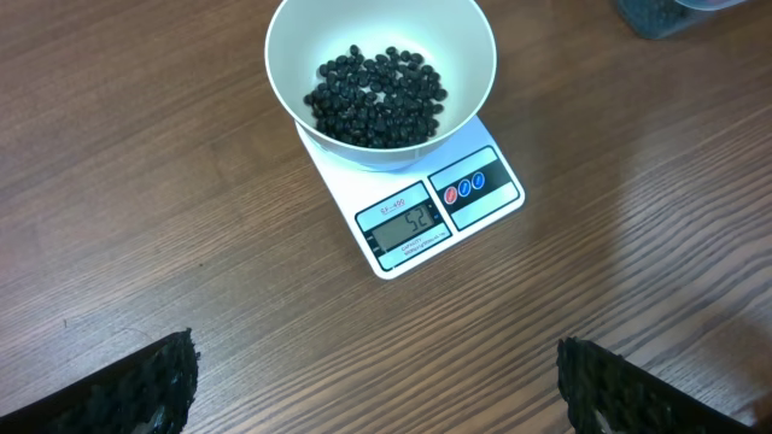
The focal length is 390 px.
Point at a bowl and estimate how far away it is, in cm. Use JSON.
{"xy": [438, 29], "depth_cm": 33.4}
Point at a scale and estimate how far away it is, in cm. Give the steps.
Pixel: (419, 206)
Edges: (339, 206), (484, 127)
Size in pixels = sqrt((484 - 339)^2 + (206 - 127)^2) = 165 px
Actual size ≈ 14.9 cm
Depth = focal length * actual size / size in pixels = 390 * 14.9 / 165 = 35.2 cm
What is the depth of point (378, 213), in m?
0.331
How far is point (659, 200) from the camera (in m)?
0.370
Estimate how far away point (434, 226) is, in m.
0.335
